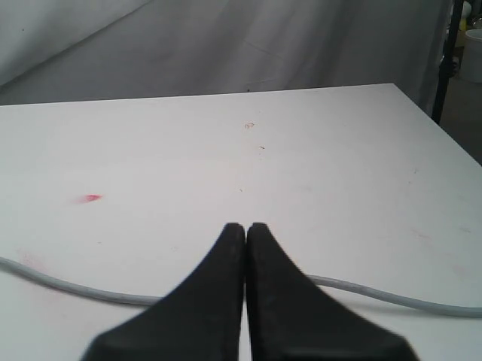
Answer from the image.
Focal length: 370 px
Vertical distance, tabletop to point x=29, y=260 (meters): 0.00
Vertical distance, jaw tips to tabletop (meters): 0.17
